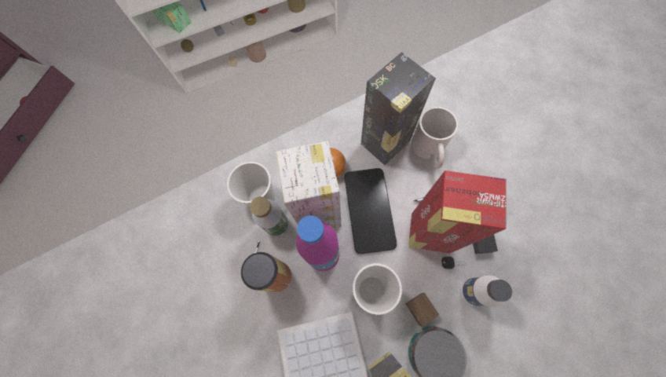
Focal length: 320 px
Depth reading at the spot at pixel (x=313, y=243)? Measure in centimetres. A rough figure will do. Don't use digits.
thirty-nine centimetres
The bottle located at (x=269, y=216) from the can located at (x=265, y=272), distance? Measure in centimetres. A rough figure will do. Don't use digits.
nine centimetres
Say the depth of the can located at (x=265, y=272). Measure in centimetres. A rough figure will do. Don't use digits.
forty-five centimetres
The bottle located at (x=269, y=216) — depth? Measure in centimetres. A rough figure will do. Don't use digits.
fifty centimetres
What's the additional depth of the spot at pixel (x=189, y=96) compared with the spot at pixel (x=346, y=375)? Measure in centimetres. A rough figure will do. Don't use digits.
ninety-four centimetres
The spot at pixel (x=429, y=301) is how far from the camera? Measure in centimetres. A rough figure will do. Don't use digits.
fifty-three centimetres
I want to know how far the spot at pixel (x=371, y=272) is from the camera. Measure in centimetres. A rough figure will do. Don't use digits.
fifty-three centimetres
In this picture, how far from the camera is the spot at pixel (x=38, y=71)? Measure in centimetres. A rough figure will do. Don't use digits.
one hundred forty-nine centimetres
